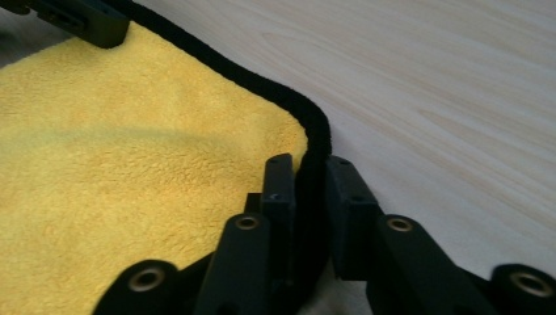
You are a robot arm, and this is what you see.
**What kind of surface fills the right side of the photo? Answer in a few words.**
A pale wood-grain tabletop

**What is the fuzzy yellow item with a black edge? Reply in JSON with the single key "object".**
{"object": "towel"}

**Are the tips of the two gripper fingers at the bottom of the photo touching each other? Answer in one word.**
No

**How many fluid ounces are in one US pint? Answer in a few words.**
16 fluid ounces

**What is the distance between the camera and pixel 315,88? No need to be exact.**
15 cm.

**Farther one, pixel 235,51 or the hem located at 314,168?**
Pixel 235,51.

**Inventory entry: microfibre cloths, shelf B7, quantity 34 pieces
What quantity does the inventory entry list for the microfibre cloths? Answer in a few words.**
34 pieces

